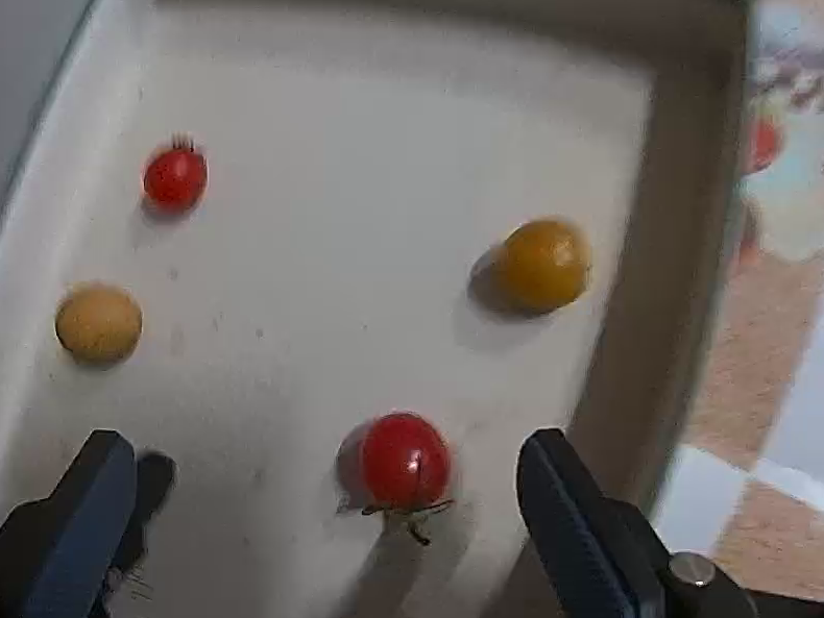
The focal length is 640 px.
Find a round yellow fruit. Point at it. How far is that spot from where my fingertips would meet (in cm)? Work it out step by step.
Where the fingertips would meet: pixel (329, 453), depth ≈ 12.9 cm
Round yellow fruit: pixel (546, 257), depth ≈ 14.2 cm
Forward = object depth − fingertip depth = 14.2 − 12.9 = 1.3 cm
Right of the fingertips ≈ 5.0 cm
Down from the fingertips ≈ -4.1 cm
Straight-line distance = √(forward² + right² + down²) = √(1.3² + 5.0² + (-4.1)²) = 6.6 cm
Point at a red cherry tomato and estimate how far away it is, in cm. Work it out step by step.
Position in the image: (174, 178)
Opposite edges: (151, 204), (201, 154)
Apparent size = √((201 − 151)² + (204 − 154)²) = 71 px
Physical size ≈ 2.2 cm
Distance = focal length × physical size / apparent size = 640 × 2.2 / 71 = 19.8 cm
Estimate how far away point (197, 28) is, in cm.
22.2
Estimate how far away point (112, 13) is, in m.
0.215
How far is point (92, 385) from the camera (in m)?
0.207
